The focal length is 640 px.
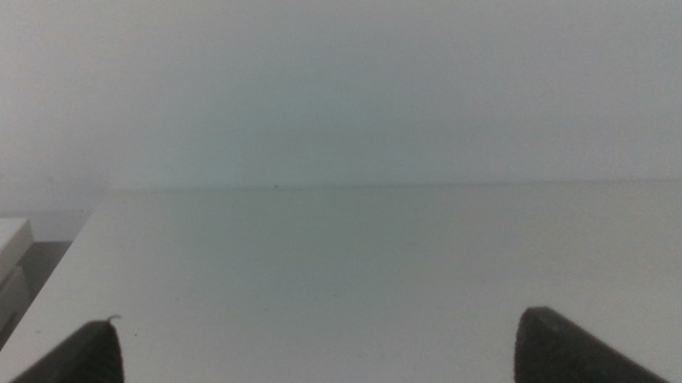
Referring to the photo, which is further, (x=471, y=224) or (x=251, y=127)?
(x=251, y=127)

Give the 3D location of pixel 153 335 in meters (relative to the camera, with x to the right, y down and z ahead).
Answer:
(-0.129, 0.099, 0.436)

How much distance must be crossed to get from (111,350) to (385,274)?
1.335 feet

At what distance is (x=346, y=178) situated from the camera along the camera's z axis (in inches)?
25.52

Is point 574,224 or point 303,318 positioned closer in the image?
point 303,318

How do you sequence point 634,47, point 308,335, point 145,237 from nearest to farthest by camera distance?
point 308,335
point 145,237
point 634,47

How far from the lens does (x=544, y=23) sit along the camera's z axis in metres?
0.594

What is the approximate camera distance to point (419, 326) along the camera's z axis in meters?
0.448

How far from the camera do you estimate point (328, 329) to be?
44.5 cm

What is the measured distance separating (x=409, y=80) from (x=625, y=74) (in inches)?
7.82

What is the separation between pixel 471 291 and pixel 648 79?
0.953 feet

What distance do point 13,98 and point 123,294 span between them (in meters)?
0.249

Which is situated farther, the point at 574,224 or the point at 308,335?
the point at 574,224

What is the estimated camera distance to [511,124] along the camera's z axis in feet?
2.078

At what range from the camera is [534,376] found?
11.2cm

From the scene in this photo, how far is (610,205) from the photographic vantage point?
24.25 inches

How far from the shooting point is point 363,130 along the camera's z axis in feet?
2.057

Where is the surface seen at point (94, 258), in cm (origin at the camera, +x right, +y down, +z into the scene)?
(-20.6, 5.6, 52.9)

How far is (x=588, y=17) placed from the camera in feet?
1.951

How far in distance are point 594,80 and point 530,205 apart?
130 millimetres

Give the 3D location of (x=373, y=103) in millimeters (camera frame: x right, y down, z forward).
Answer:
(31, -84, 617)

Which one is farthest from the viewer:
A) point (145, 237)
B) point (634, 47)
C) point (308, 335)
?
point (634, 47)

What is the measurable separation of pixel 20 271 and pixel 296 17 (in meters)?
0.328
